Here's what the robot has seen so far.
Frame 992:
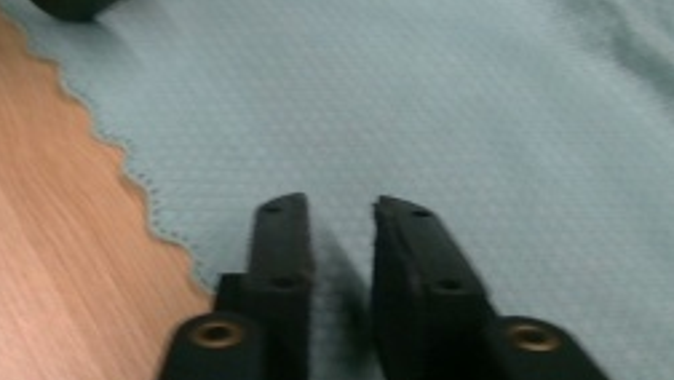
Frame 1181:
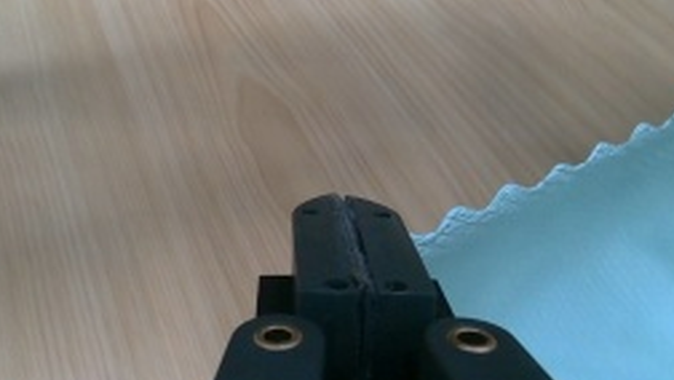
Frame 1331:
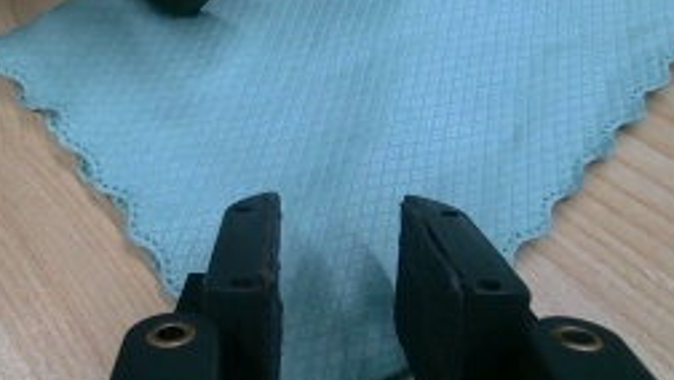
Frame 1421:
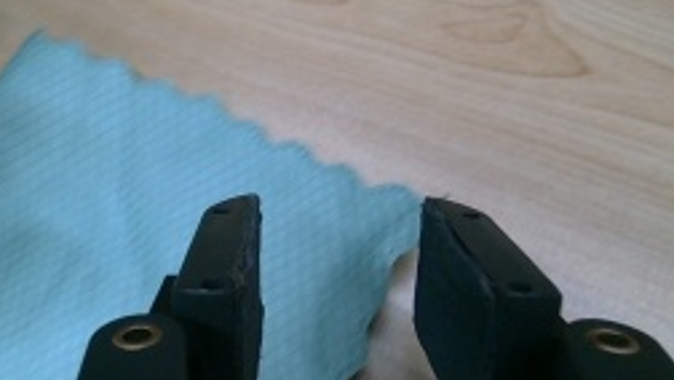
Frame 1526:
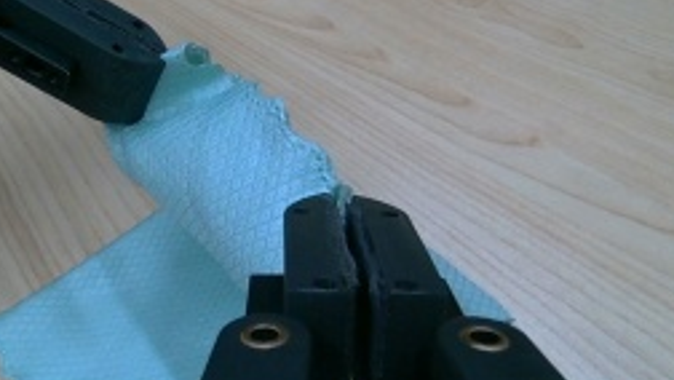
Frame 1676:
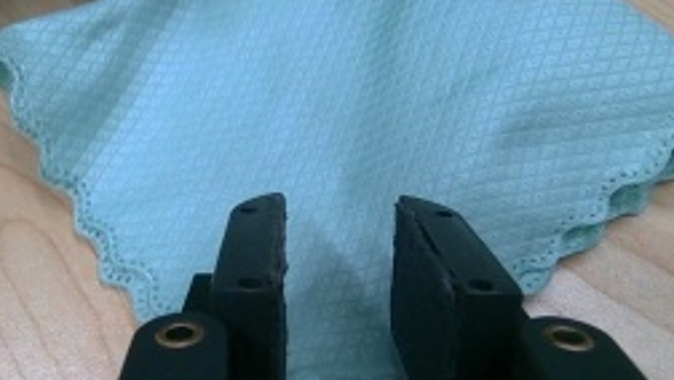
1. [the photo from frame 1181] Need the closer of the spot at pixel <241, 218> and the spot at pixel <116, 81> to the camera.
the spot at pixel <241, 218>
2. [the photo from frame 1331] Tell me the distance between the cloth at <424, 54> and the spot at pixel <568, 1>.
5.0 centimetres
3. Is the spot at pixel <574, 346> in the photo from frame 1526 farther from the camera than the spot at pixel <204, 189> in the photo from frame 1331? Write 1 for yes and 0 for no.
1
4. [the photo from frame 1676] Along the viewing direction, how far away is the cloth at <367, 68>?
12.6 centimetres
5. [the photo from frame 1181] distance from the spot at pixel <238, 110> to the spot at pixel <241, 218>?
5.2 centimetres
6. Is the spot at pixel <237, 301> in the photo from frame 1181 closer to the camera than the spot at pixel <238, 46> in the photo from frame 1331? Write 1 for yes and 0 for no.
0
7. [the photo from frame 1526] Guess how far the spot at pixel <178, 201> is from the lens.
15.1 centimetres
